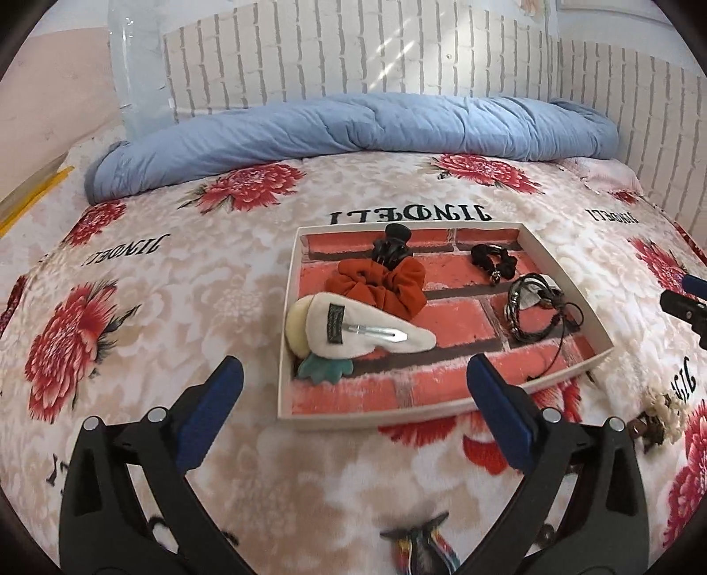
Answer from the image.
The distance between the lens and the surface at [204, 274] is 333 mm.
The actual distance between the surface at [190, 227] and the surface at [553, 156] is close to 1055 mm.
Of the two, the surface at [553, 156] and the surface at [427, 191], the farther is the surface at [553, 156].
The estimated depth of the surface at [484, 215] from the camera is 428 mm.
